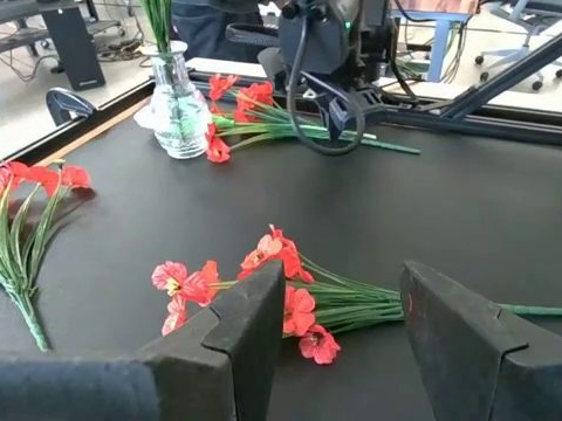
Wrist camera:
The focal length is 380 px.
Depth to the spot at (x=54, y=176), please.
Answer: Approx. 45.0 cm.
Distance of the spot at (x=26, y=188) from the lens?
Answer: Approx. 47.4 cm.
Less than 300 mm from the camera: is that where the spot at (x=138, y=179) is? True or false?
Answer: False.
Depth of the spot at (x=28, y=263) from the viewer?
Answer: Approx. 37.0 cm.
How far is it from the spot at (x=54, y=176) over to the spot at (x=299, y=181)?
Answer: Approx. 27.7 cm.
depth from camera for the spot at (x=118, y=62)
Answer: Approx. 384.1 cm.
